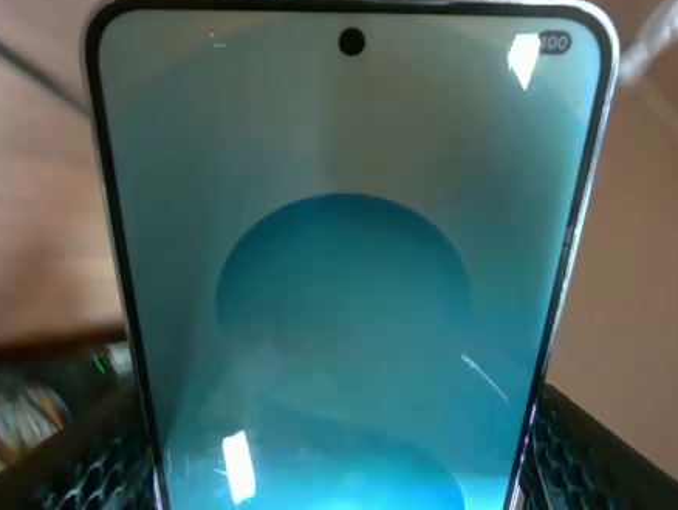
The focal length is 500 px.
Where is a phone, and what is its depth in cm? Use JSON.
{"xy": [349, 137], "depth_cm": 7.2}
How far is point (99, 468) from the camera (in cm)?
7.5
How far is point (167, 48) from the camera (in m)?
0.07
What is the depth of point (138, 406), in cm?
8.8
